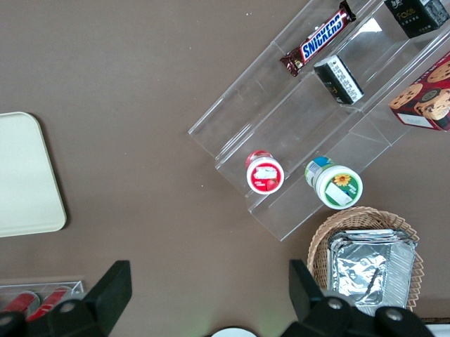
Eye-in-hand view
If a sheet were pulled sideways across the picture so it covered the red-lidded canister near (265, 173) before the green gum near (336, 184), which side would it come from, left or right?
Left
If a reach ended at the red-lidded canister near (265, 173) instead of the green gum near (336, 184), which way must the arm go to fix it, left or right?
Right
Where, right or left, would the cream tray near (28, 176) be in a top-bottom flipped copy of the picture?
Left
